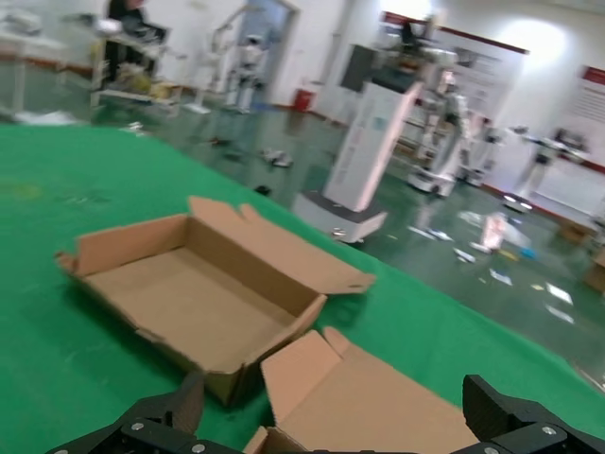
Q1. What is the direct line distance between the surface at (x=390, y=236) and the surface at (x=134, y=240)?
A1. Approx. 298.8 centimetres

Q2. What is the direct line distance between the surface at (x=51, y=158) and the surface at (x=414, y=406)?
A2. Approx. 74.7 centimetres

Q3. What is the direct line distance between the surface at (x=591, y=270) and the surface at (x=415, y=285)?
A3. Approx. 434.3 centimetres

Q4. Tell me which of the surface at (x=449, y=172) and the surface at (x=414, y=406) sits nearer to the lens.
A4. The surface at (x=414, y=406)

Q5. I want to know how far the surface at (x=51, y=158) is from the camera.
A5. Approx. 69.8 centimetres

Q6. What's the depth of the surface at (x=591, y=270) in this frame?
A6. Approx. 396.4 centimetres

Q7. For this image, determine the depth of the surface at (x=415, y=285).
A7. Approx. 73.4 centimetres

